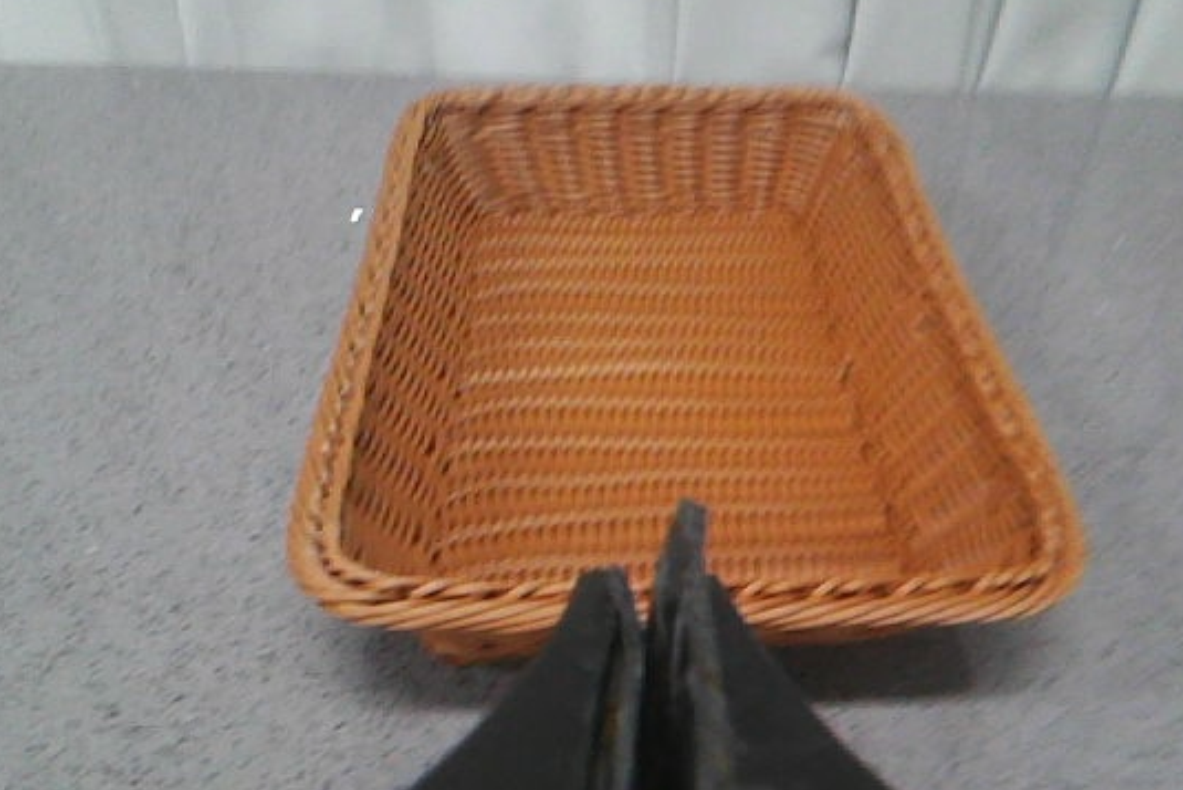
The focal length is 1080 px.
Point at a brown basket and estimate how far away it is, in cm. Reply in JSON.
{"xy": [637, 297], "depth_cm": 51.8}
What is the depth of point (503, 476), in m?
0.426
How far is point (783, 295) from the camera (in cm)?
52.3
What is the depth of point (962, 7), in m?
0.705
